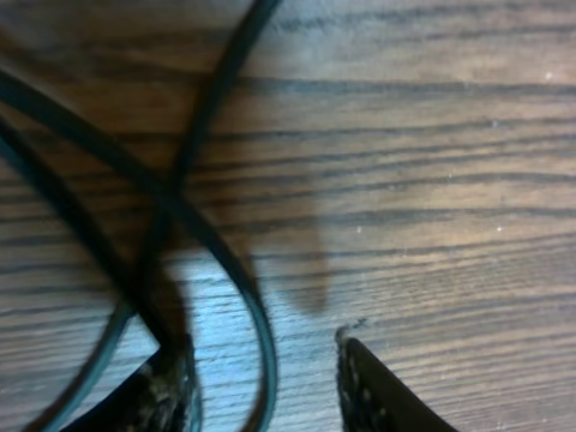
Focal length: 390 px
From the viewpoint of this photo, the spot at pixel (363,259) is 4.0 in away.
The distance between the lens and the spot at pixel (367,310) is 4.3 in.
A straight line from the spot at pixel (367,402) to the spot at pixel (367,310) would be 1.6 in long.
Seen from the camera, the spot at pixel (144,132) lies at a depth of 3.1 in.
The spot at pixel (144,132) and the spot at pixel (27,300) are 1.9 in apart.
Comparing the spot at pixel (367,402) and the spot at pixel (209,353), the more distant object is the spot at pixel (209,353).
